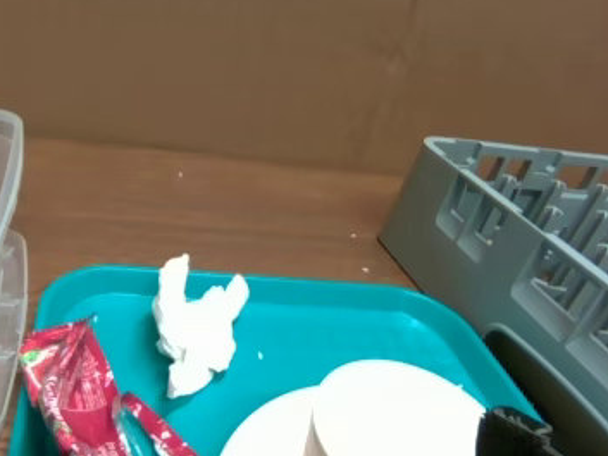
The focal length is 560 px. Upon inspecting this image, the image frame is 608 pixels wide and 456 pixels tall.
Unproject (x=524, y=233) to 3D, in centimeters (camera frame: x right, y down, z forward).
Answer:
(14.7, 0.4, 40.7)

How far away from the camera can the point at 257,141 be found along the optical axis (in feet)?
2.069

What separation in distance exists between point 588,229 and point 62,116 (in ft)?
1.804

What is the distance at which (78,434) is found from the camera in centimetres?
24.7

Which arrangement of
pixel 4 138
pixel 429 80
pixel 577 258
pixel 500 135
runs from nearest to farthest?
pixel 4 138 → pixel 577 258 → pixel 429 80 → pixel 500 135

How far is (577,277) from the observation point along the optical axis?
37.2 centimetres

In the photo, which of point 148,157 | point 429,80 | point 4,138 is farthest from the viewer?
point 429,80

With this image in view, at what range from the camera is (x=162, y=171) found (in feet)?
1.812

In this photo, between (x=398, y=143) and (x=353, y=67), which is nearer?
(x=353, y=67)

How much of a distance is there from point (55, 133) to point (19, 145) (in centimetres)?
28.2

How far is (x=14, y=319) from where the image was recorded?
0.312m

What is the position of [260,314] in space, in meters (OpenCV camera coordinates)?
(-0.031, 0.060, 0.394)

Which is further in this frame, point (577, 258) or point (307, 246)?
point (307, 246)

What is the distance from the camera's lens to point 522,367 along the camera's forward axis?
1.294 feet

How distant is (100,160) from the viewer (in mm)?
534

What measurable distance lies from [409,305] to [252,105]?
0.283m

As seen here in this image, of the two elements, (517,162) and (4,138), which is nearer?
(4,138)

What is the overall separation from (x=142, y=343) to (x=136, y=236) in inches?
5.05

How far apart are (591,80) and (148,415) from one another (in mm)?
673

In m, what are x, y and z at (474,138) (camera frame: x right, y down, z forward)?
(0.202, -0.109, 0.720)

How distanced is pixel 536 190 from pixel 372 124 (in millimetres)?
185

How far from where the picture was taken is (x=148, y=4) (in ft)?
1.704

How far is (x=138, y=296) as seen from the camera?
14.39 inches
